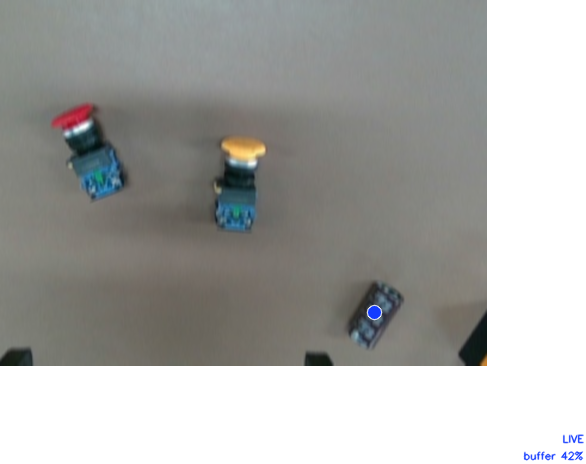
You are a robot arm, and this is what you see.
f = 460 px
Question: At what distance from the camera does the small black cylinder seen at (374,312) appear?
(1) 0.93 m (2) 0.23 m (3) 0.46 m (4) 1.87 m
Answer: 3

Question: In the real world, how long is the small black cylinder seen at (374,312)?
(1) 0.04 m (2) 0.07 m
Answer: 2

